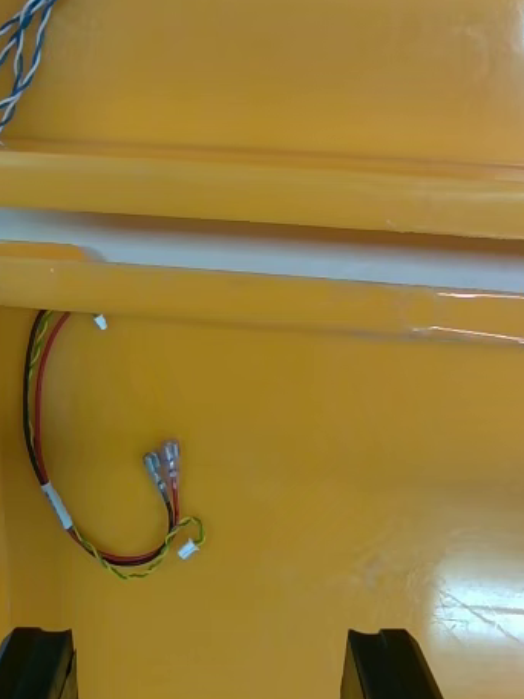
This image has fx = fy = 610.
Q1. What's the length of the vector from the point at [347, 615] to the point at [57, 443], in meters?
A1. Somewhere around 0.154 meters.

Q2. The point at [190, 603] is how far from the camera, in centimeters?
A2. Estimated at 28.0 centimeters.

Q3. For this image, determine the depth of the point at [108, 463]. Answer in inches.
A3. Roughly 10.2 inches from the viewpoint.

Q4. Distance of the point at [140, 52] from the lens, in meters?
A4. Roughly 0.211 meters.

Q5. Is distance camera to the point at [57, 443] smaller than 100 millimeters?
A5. No

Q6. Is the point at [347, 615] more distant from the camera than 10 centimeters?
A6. Yes

